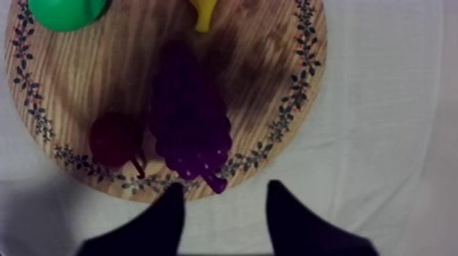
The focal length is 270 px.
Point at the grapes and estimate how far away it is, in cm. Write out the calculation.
Pixel: (189, 125)
Endpoints: (151, 111), (230, 122)
Size in pixels = sqrt((230 - 151)^2 + (122 - 111)^2) = 80 px
Physical size ≈ 6.2 cm
Depth = focal length * physical size / size in pixels = 270 * 6.2 / 80 = 20.9 cm
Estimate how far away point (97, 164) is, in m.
0.224
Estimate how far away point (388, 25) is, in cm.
25.2
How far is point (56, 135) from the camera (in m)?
0.205
